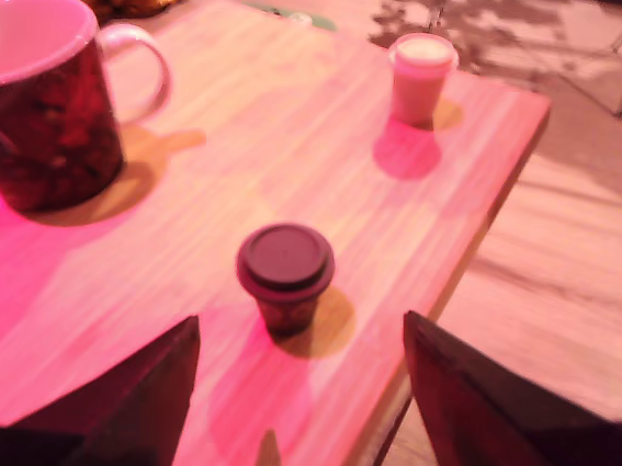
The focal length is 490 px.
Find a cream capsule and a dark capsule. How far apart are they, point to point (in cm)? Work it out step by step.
Cream capsule: at (423, 77), depth ≈ 26.2 cm
Dark capsule: at (285, 274), depth ≈ 17.1 cm
Gap across the image ≈ 12.0 cm
Depth gap = 26.2 − 17.1 = 9.1 cm
Straight-line distance = √(gap across the image² + depth gap²) = √(12.0² + 9.1²) = 15.1 cm
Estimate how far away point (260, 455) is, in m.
0.172
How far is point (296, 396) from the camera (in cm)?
18.5
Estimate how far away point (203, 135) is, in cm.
29.0
